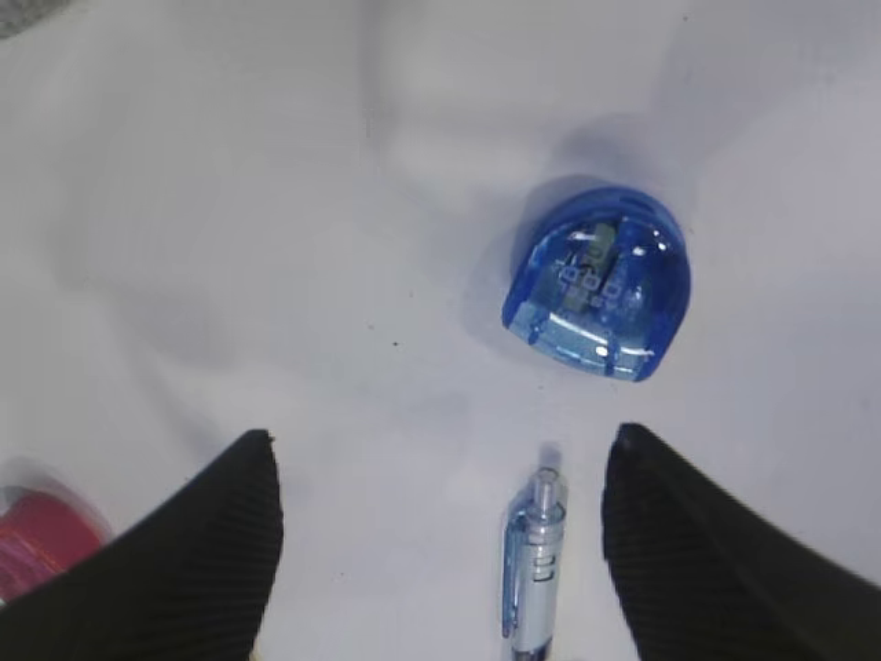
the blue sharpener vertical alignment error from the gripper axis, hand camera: 16mm up.
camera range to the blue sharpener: 143mm.
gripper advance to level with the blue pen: 39mm.
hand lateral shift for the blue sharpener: 35mm right.
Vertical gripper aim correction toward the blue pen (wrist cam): Down.
